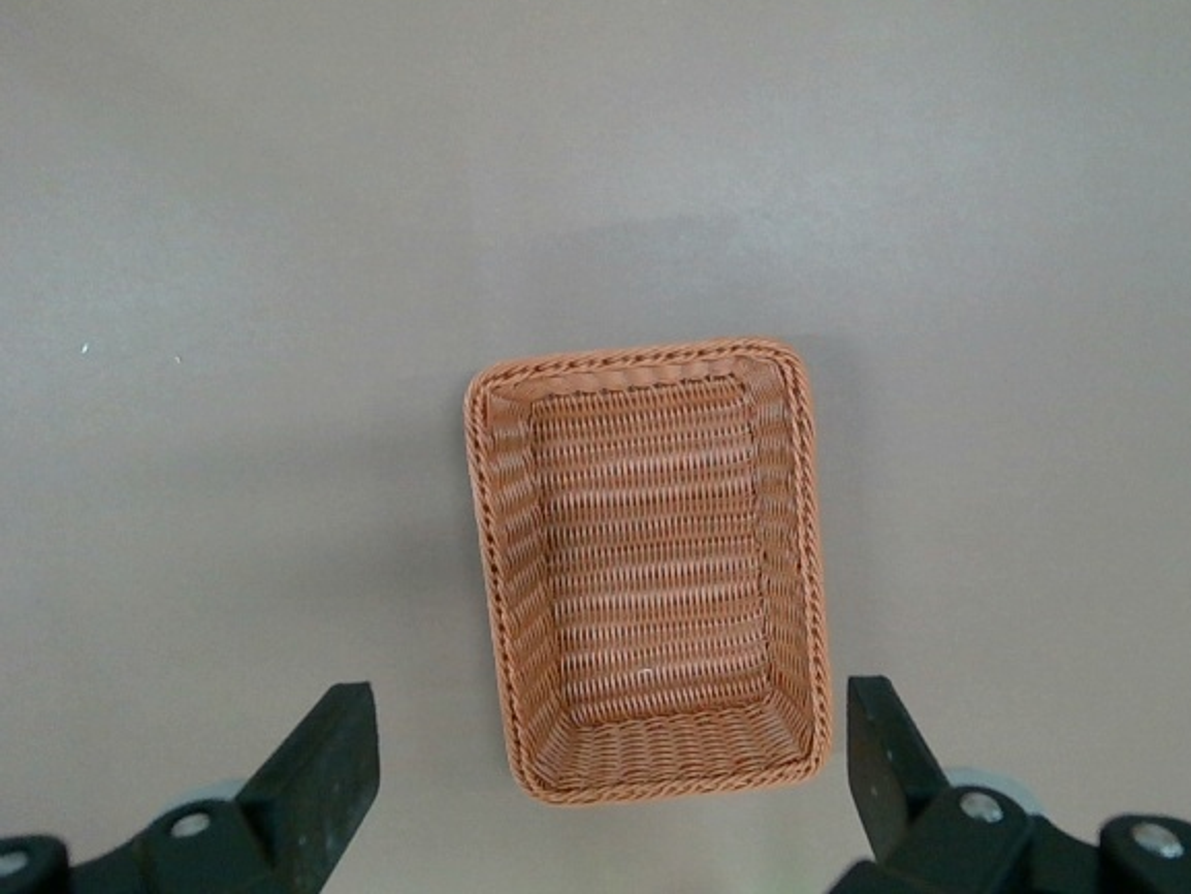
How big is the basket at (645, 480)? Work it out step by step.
Real span ≈ 33.5 cm
Edge pixels: (632, 350), (672, 794)
Span in pixels = sqrt((672 - 632)^2 + (794 - 350)^2) = 446 px
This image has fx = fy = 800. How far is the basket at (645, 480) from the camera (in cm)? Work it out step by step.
Distance from the camera = focal length * real span / span in pixels = 800 * 33.5 / 446 = 60.1 cm
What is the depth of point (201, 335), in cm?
61.8
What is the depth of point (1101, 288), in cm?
61.1
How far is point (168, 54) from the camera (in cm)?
59.1
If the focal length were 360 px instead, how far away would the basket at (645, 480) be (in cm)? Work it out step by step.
Distance from the camera = focal length * real span / span in pixels = 360 * 33.5 / 446 = 27.0 cm
